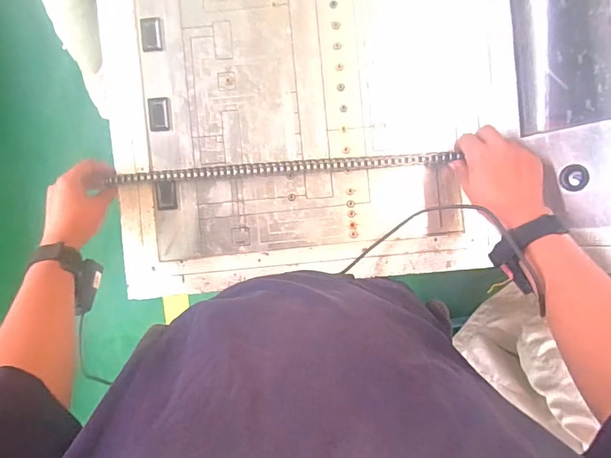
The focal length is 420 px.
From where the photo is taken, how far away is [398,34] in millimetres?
606

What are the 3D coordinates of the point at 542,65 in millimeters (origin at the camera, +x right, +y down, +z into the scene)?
(260, -182, 500)

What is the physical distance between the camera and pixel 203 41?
588 millimetres

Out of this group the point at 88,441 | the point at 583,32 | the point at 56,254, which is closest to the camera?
the point at 88,441

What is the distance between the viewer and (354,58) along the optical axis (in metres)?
0.609

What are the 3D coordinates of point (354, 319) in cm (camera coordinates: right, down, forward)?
(4.0, 7.7, 36.5)

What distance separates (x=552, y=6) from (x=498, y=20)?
58 millimetres

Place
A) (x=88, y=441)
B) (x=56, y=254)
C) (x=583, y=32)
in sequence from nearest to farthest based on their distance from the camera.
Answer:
(x=88, y=441) < (x=56, y=254) < (x=583, y=32)

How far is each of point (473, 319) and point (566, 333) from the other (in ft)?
2.128

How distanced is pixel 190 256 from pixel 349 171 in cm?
26.0

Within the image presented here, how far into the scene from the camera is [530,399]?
2.644 feet

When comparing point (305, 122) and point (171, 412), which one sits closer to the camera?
point (171, 412)

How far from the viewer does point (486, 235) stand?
0.626 metres

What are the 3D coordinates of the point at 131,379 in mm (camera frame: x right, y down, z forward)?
(-139, 120, 326)

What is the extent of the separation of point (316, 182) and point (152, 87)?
10.60 inches

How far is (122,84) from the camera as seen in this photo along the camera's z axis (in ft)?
1.900

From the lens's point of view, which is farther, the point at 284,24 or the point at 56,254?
the point at 284,24

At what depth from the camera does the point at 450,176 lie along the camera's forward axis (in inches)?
24.66

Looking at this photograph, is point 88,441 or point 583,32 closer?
point 88,441

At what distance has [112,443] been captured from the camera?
253 millimetres

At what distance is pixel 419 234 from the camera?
2.042ft

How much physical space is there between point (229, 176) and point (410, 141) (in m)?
0.260

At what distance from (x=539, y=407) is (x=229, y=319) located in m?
0.677
